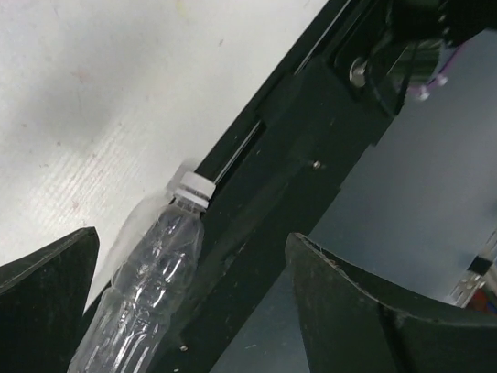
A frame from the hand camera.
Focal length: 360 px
- So that the arms' paths don't cross, which object should the left-hand arm in the image handle, the white cap located at (192, 181) or the bottle located at (113, 356)?
= the bottle
- Is the bottle located at (113, 356) inside a full-height crop that spans from the image's left edge to the gripper?
= yes
